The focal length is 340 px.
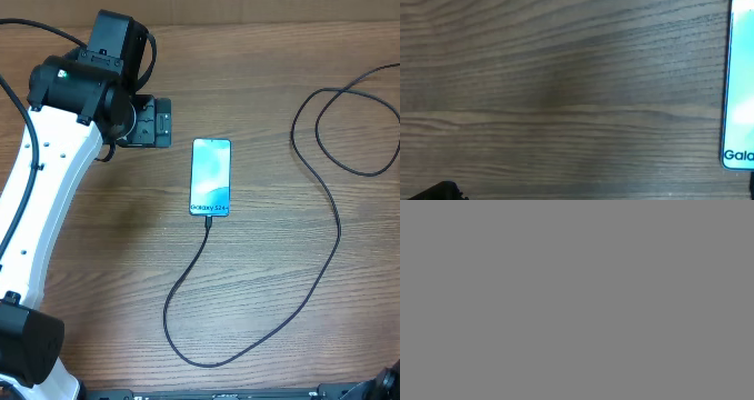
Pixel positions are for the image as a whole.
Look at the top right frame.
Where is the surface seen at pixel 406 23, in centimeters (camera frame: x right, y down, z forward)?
(-15.1, -6.9, 32.6)

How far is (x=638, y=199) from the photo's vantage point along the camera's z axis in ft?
1.039

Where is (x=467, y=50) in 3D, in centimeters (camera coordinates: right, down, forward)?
(-9.7, -4.5, 32.1)

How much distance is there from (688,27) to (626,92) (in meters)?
0.081

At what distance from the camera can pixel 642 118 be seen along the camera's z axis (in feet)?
1.003

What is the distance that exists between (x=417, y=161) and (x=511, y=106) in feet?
0.338

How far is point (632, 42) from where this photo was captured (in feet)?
0.978

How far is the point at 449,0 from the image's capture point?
0.317m

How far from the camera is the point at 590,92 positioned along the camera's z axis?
310 mm

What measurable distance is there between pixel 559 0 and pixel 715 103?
16.8 centimetres

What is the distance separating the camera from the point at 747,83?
0.920 feet

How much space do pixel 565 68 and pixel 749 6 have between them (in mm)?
171

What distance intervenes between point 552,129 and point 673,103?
0.371ft

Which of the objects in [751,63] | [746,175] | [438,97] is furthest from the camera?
[438,97]

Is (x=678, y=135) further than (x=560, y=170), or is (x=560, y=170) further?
(x=560, y=170)

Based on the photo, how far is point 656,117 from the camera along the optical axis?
0.997ft

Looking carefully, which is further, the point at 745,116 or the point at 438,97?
the point at 438,97

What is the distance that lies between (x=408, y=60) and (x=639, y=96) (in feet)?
0.693

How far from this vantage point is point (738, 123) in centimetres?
28.6

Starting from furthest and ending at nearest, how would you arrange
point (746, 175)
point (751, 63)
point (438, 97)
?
point (438, 97)
point (746, 175)
point (751, 63)

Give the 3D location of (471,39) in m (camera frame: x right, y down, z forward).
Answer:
(-0.093, -0.055, 0.319)

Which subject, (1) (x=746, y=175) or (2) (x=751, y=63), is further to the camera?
(1) (x=746, y=175)

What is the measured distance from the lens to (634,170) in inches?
12.34
